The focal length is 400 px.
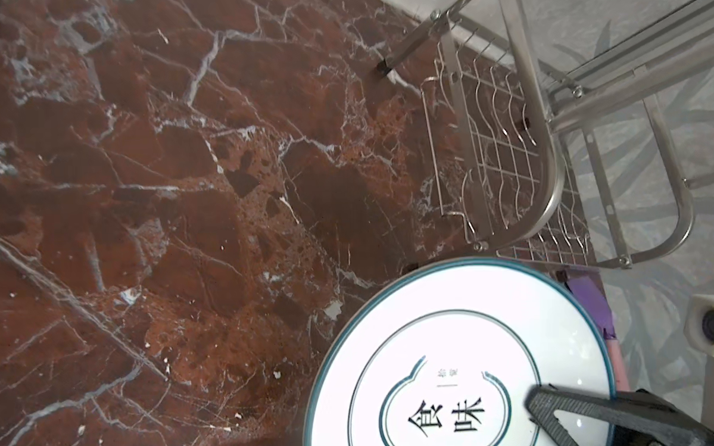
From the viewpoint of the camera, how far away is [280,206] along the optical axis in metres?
0.346

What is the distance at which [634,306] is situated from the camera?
76.2cm

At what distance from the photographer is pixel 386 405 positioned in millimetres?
249

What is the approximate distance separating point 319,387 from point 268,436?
0.094 meters

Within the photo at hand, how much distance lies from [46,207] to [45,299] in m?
0.055

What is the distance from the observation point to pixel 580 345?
0.927ft

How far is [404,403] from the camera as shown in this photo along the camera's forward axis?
25.5cm

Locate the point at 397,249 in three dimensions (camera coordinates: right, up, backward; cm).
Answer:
(3.7, -2.7, -43.1)

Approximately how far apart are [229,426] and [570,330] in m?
0.229

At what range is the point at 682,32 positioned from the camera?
756 mm

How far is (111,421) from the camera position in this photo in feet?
0.691

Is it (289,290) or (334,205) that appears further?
(334,205)

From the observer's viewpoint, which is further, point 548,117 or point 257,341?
point 548,117

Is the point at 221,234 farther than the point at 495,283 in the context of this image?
Yes

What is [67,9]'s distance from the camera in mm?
266

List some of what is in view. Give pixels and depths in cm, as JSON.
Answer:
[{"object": "teal-rimmed white plate", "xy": [455, 431], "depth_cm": 27.0}]

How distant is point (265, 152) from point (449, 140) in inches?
11.31

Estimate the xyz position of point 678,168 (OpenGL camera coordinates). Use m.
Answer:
(0.365, 0.055, -0.571)
